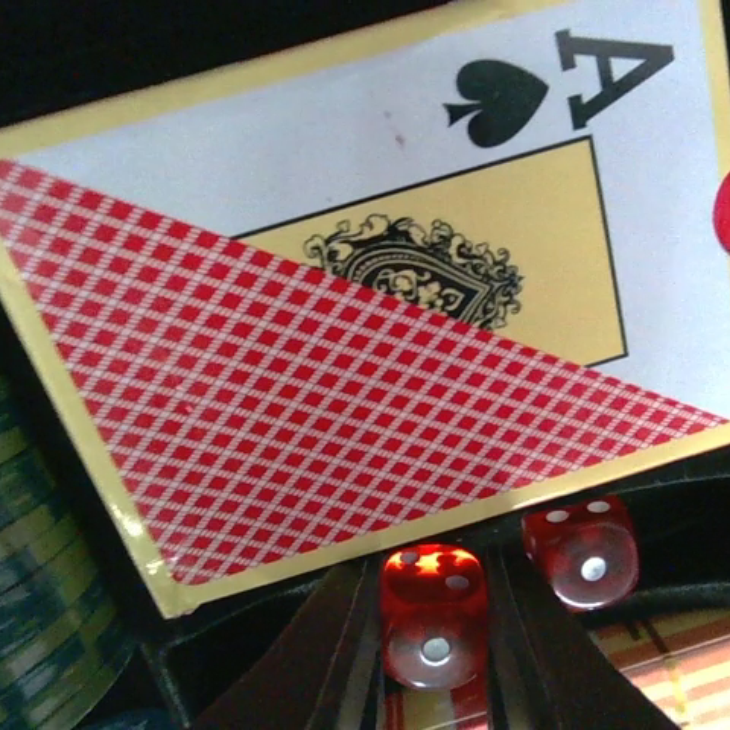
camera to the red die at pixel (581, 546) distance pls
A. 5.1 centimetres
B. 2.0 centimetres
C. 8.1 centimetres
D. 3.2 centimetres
C. 8.1 centimetres

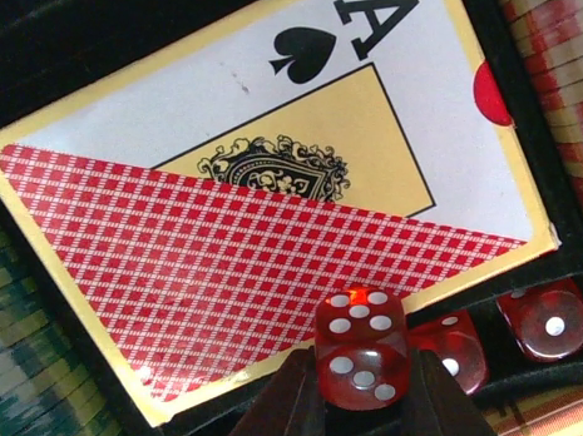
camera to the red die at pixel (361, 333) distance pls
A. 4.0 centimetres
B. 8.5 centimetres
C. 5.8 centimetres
B. 8.5 centimetres

